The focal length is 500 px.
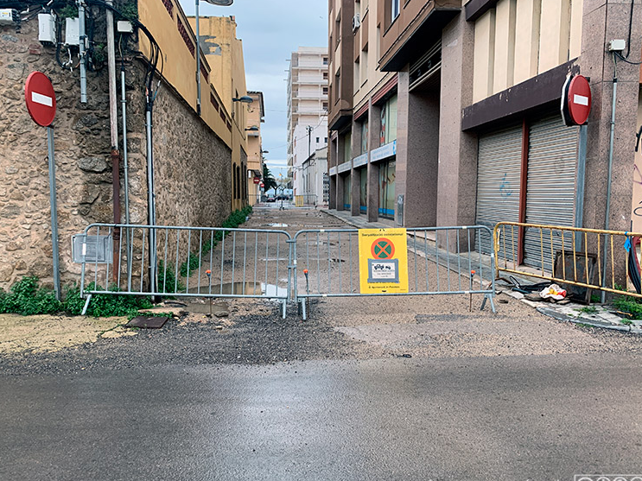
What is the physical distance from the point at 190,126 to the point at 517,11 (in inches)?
281

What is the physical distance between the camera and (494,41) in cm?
1099

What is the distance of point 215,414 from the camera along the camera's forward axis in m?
3.73

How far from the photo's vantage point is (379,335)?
19.2 ft

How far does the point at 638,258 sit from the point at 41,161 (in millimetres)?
8368

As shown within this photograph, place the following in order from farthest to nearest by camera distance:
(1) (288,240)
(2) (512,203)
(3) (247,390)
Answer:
(2) (512,203) → (1) (288,240) → (3) (247,390)

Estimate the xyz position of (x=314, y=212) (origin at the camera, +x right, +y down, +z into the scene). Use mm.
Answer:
(-455, -2040, 36742)

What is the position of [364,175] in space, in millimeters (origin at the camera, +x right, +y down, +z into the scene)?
(2405, -3611, 27775)

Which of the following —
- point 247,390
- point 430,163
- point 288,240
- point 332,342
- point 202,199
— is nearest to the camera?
point 247,390

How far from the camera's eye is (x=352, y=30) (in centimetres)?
2856

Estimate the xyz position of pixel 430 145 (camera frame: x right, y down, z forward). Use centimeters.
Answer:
(364, -316, 1660)

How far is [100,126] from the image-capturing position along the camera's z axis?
22.4 ft

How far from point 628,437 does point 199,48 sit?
1070 cm

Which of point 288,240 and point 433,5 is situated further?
point 433,5

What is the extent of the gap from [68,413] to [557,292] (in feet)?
21.6

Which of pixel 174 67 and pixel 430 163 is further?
pixel 430 163

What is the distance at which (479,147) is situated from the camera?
12061mm

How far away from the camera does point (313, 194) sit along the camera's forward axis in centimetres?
5940

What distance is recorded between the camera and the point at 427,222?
1696 cm

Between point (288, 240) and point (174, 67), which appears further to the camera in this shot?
point (174, 67)

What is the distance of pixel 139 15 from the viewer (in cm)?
672

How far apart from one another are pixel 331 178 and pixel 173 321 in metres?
33.9

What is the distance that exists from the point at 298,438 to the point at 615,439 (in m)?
2.13
